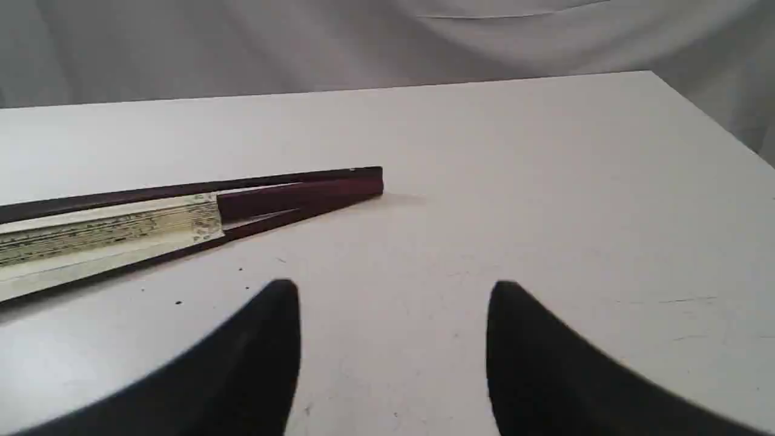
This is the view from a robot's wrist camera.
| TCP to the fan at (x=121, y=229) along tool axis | 11.8 inches |
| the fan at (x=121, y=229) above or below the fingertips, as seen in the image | above |
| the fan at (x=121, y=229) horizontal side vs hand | left |
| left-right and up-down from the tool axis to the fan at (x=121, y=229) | 8.5 inches left, 4.4 inches down |
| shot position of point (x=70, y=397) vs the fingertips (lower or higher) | lower |
